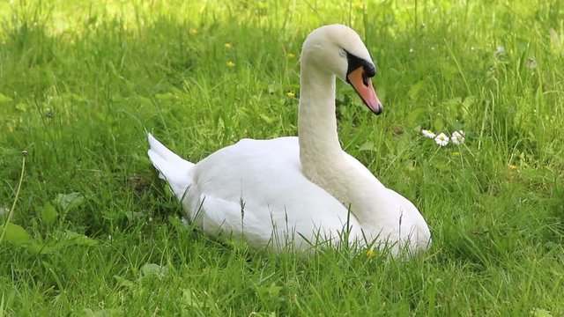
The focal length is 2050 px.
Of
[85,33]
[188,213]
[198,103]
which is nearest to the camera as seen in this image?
[188,213]

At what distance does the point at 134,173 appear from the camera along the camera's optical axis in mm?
10102

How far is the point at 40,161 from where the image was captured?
10.00 m

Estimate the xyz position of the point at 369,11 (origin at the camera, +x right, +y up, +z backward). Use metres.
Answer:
(0.59, 0.98, -13.66)

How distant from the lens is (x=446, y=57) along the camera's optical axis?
39.2 feet

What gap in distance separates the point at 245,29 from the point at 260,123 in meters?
2.27

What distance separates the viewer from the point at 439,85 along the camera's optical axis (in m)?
11.3

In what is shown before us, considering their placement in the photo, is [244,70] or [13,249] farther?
[244,70]

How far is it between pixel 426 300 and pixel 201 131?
3.57 metres

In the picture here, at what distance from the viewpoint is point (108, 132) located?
34.5 ft

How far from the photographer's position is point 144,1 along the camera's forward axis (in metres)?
14.7

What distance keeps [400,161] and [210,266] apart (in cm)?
264

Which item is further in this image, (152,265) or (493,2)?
(493,2)

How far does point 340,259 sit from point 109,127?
3217mm

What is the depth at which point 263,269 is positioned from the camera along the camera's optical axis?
7.75 meters

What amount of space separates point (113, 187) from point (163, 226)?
4.28 feet

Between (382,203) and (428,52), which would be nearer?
(382,203)

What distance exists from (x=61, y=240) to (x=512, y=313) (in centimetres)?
203

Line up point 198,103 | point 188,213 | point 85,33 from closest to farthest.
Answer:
point 188,213, point 198,103, point 85,33

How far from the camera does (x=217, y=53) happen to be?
12.4 meters

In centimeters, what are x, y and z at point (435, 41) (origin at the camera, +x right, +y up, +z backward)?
(93, 71, -1237)

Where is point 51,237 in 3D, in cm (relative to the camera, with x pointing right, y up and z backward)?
(-93, -32, -821)

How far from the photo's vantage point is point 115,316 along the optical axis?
690 centimetres
